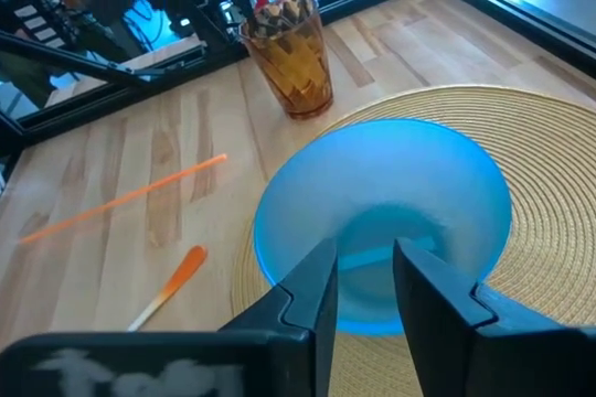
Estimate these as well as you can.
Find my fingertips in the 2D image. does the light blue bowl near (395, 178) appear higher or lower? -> higher
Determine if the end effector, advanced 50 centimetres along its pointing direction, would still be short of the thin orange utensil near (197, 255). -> no
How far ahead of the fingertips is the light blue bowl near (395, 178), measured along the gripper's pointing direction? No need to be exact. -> 21 centimetres
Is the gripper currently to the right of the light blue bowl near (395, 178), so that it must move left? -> no
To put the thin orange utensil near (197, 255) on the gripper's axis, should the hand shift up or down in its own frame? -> down
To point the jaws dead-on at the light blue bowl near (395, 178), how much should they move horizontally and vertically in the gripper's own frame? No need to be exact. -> right 4 centimetres, then down 4 centimetres
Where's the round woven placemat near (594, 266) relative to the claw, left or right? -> right
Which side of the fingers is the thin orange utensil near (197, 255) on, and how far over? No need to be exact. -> left 15 centimetres
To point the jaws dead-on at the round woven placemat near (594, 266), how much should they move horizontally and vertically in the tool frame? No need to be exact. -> right 17 centimetres, then down 8 centimetres
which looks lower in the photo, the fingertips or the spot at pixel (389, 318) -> the spot at pixel (389, 318)
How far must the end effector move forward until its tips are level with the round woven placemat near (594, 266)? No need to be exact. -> 12 centimetres
